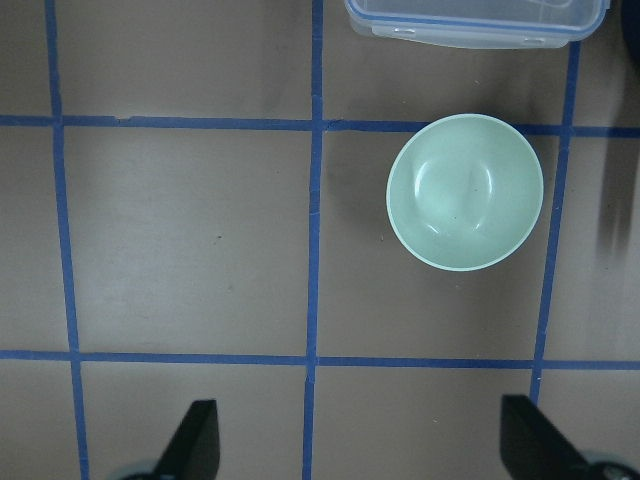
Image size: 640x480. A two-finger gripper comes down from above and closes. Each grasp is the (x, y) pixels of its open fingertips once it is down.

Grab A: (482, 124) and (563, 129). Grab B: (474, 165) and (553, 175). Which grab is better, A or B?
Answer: B

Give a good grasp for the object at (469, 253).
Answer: [[458, 182], [484, 107]]

